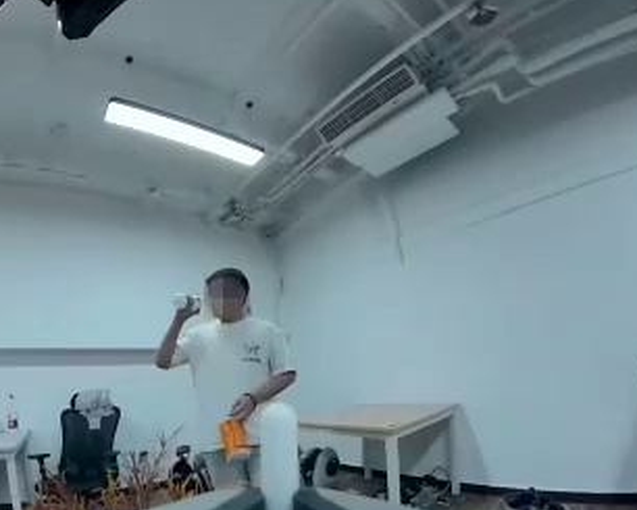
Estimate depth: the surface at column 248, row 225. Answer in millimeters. It's roughly 4232 mm from the lens.
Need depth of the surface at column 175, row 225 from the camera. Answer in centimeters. It's 352.2 cm away.
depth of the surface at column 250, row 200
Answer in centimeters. Close to 386.6 cm.
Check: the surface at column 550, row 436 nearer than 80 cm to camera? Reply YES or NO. NO
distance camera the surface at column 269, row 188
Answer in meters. Close to 3.805 m.
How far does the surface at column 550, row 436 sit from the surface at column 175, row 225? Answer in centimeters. 410.4 cm or so.
